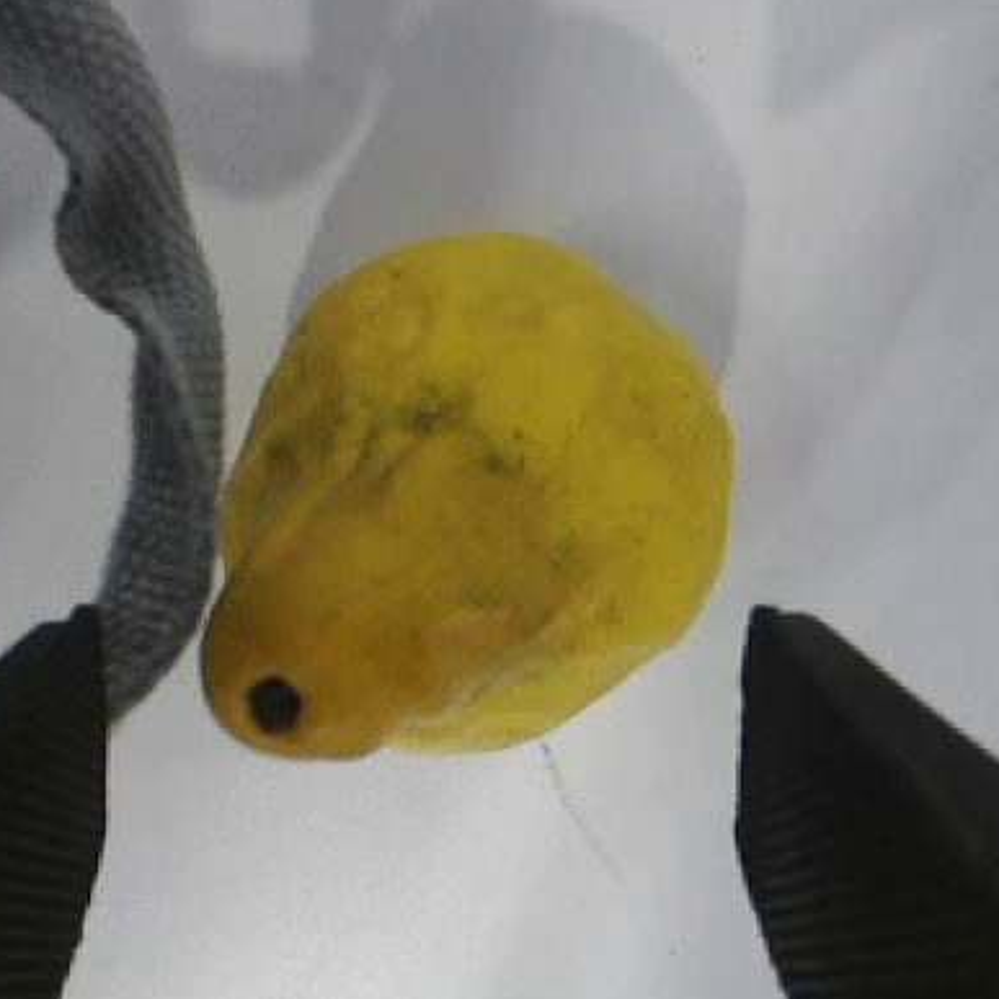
how much do we shift the wrist sideways to center the fingers on the pear @ (473, 509)
In cm, please.
Answer:
Right 0.8 centimetres
From this vantage point, how far off is the pear @ (473, 509)? In cm, please.
Answer:
15.3 centimetres
